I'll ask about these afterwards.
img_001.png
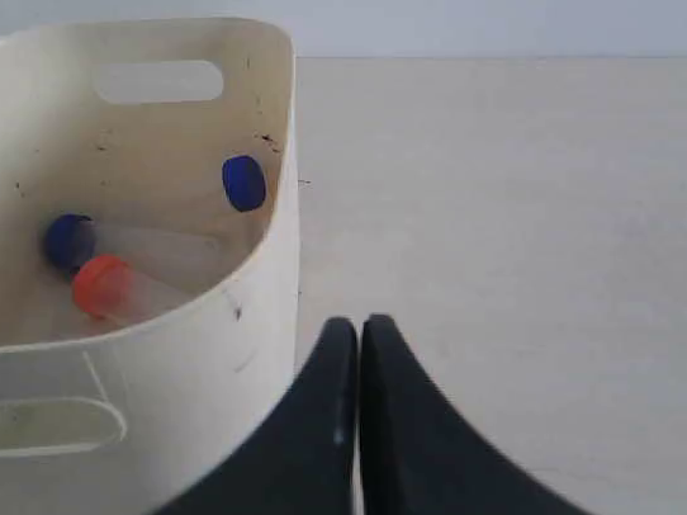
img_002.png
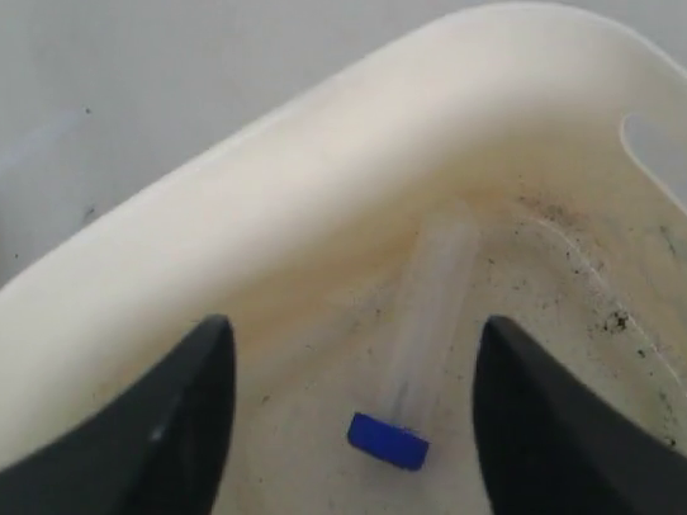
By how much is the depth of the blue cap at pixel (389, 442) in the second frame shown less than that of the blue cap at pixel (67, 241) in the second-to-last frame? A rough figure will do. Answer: 11 centimeters
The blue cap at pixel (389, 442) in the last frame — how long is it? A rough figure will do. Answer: About 4 centimeters
